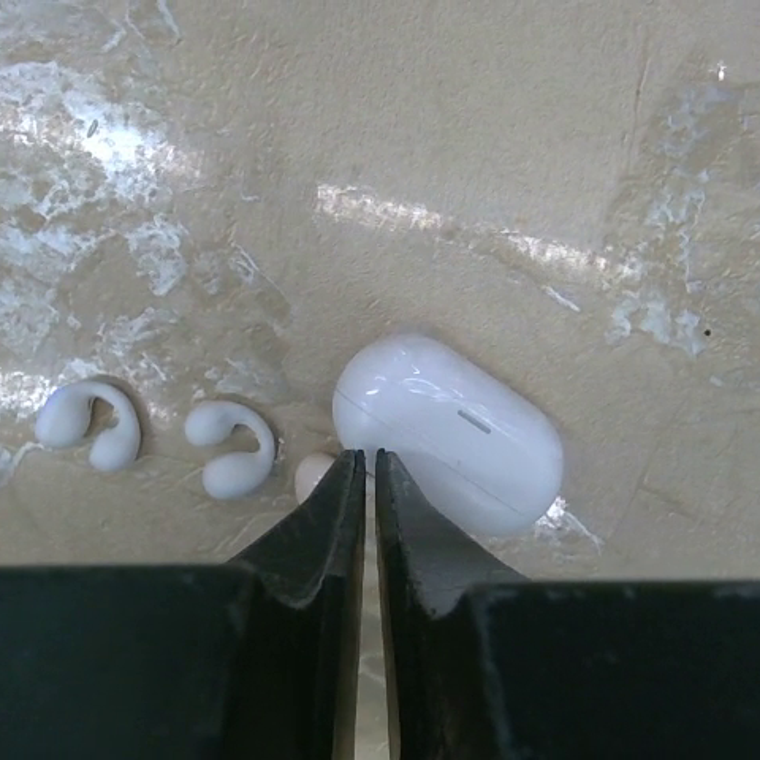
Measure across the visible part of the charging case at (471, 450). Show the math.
Actual size ~ 6.4 cm
Edges: (347, 368), (550, 503)
Size in pixels = sqrt((550 - 347)**2 + (503 - 368)**2) = 244 px
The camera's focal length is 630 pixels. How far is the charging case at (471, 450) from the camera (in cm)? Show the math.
Distance = focal length * actual size / size in pixels = 630 * 6.4 / 244 = 16.5 cm
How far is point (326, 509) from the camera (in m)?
0.10
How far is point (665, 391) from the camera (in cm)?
18.3
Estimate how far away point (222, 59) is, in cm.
16.5
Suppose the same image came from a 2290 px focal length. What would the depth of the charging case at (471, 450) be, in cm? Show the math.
Distance = focal length * actual size / size in pixels = 2290 * 6.4 / 244 = 60.1 cm
